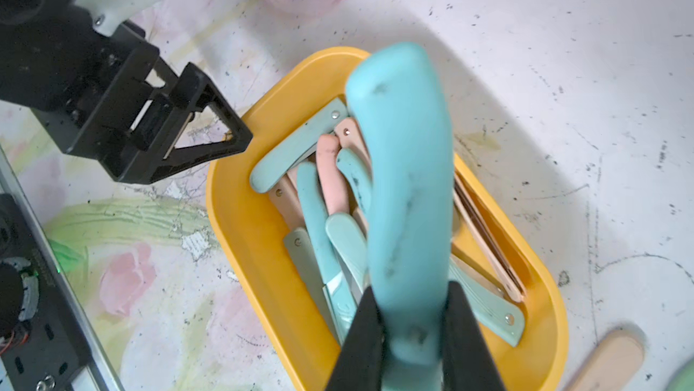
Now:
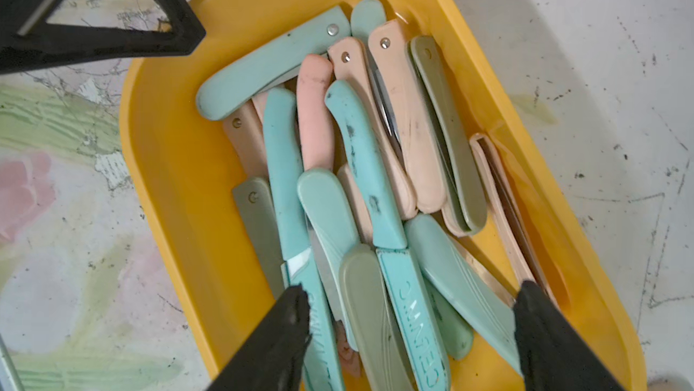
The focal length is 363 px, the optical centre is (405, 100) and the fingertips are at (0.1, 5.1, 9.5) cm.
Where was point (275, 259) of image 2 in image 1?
[318, 285]
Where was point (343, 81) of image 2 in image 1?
[346, 148]
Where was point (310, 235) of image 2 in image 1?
[339, 262]
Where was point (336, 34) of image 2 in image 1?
[338, 117]
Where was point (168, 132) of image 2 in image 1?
[235, 206]
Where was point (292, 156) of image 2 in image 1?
[319, 207]
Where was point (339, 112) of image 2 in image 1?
[346, 170]
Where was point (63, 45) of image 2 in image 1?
[177, 161]
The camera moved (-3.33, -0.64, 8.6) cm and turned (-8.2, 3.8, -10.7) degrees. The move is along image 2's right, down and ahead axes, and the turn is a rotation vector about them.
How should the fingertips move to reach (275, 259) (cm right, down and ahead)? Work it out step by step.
Same point in image 1: (318, 285)
Lens distortion: small, but non-square pixels can throw off triangulation
Depth ~ 19.4 cm
Right of the camera ~ -6.9 cm
Down from the camera ~ 8.0 cm
Offset = (right, down, depth) - fingertips = (-6.9, 8.0, 19.4) - (0.1, 5.1, 9.5) = (-7.0, 2.9, 9.9) cm
Between the fingers? no
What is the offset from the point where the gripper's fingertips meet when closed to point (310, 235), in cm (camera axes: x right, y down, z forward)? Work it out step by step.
Same point in image 1: (339, 262)
Lens distortion: small, but non-square pixels can throw off triangulation
Depth ~ 19.3 cm
Right of the camera ~ -5.1 cm
Down from the camera ~ 6.7 cm
Offset = (right, down, depth) - fingertips = (-5.1, 6.7, 19.3) - (0.1, 5.1, 9.5) = (-5.2, 1.6, 9.8) cm
Between the fingers? no
